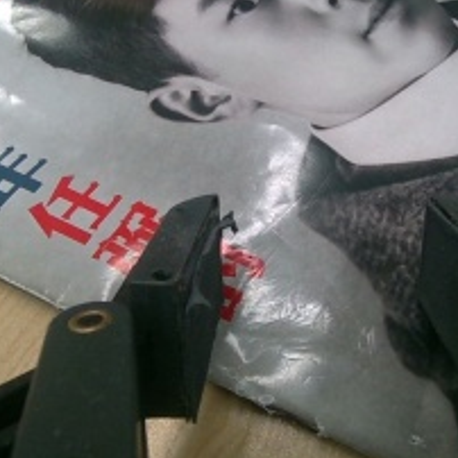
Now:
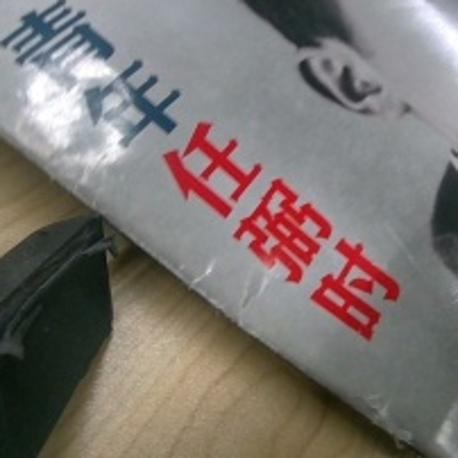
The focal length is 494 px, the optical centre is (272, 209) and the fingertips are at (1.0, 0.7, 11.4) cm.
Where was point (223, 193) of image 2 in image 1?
[83, 225]
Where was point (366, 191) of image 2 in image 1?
[224, 185]
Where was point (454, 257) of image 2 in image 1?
[324, 220]
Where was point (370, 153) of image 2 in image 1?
[226, 151]
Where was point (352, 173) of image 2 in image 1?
[209, 174]
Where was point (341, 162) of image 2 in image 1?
[197, 168]
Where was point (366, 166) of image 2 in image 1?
[223, 164]
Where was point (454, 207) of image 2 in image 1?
[321, 172]
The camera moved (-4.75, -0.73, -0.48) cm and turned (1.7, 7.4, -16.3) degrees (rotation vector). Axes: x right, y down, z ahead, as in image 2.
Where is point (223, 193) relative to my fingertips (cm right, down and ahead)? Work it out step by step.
Same point in image 1: (83, 225)
Lens distortion: small
Corrected for the turn = (83, 225) rotated by (-1.7, -7.4, 16.3) degrees = (8, 175)
Parallax in x = 8 - 223 = -215 px
Pixels from centre = 8 - 272 = -264 px
Depth = (focal length * move right - pixels from centre * move ahead) / parallax = (494 * (-4.75) - (-264) * (-0.48)) / (-215) = (-2346.5 - 126.72) / (-215) = -2473.22 / (-215) = 11.5 cm
Right of the camera = (x - centre x) * depth / focal length = (223 - 272) * 11.5 / 494 = -1.1 cm
Down from the camera = (y - centre y) * depth / focal length = (193 - 209) * 11.5 / 494 = -0.4 cm
Offset = (right, down, depth) - fingertips = (-1.1, -0.4, 11.5) - (1.0, 0.7, 11.4) = (-2.1, -1.1, 0.1) cm
Would the fingertips close on that exact spot? maybe
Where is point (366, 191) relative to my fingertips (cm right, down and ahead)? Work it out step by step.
Same point in image 1: (224, 185)
Lens distortion: small
Corrected for the turn = (224, 185) rotated by (-1.7, -7.4, 16.3) degrees = (166, 177)
Parallax in x = 166 - 366 = -200 px
Pixels from centre = 166 - 272 = -106 px
Depth = (focal length * move right - pixels from centre * move ahead) / parallax = (494 * (-4.75) - (-106) * (-0.48)) / (-200) = (-2346.5 - 50.88) / (-200) = -2397.38 / (-200) = 12.0 cm
Right of the camera = (x - centre x) * depth / focal length = (366 - 272) * 12.0 / 494 = 2.3 cm
Down from the camera = (y - centre y) * depth / focal length = (191 - 209) * 12.0 / 494 = -0.4 cm
Offset = (right, down, depth) - fingertips = (2.3, -0.4, 12.0) - (1.0, 0.7, 11.4) = (1.3, -1.1, 0.6) cm
Would the fingertips close on that exact spot? maybe
